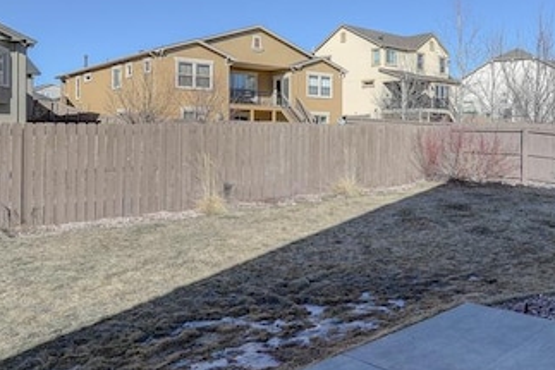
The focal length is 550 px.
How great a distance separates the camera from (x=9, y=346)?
169 inches

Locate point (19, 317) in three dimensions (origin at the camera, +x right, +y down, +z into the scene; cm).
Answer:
(-202, 104, 497)

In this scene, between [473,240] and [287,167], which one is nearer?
[473,240]

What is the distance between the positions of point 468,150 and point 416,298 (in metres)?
9.62

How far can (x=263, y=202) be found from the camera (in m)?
11.4

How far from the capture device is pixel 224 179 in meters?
11.0

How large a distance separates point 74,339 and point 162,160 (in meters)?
6.11

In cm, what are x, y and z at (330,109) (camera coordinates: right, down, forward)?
(345, -482, 3439)

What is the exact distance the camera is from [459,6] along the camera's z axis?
2164 cm

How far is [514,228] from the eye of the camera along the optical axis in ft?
25.8

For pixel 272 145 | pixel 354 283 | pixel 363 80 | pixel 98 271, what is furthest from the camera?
pixel 363 80

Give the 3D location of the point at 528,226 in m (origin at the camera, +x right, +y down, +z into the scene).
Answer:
(3.84, 0.65, 7.93)

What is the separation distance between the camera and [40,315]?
498 cm

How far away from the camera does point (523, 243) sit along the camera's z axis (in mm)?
6876

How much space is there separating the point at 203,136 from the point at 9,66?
1728 centimetres

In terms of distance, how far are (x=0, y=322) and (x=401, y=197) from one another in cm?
800

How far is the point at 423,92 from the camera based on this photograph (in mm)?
35595

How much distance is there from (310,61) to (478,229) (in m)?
26.7

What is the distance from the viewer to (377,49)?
124ft

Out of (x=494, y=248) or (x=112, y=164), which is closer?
(x=494, y=248)

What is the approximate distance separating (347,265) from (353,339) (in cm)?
237

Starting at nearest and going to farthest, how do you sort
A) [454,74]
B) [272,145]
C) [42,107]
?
[272,145] < [454,74] < [42,107]

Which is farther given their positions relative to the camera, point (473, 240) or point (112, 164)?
point (112, 164)
